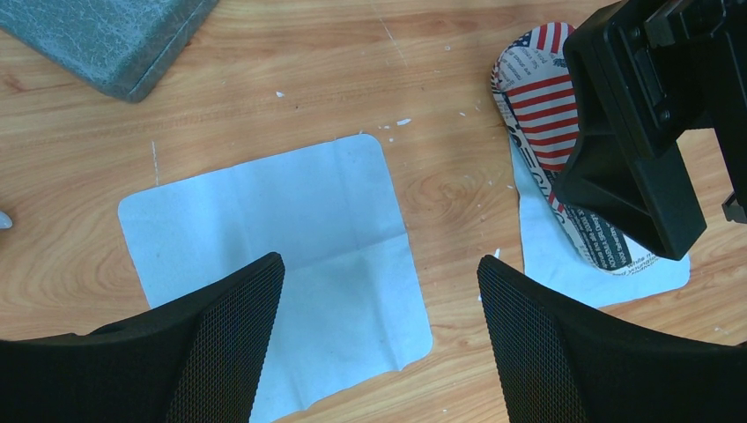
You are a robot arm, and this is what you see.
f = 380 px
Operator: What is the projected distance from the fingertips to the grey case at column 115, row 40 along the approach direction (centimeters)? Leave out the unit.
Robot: 6.7
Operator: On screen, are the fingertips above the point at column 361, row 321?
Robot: Yes.
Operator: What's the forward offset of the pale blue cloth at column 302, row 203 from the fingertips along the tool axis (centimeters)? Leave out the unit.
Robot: 5.4
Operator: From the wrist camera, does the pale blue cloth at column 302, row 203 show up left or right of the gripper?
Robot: left
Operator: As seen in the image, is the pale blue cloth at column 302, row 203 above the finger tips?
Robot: Yes.
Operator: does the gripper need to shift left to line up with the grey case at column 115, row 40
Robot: Yes.
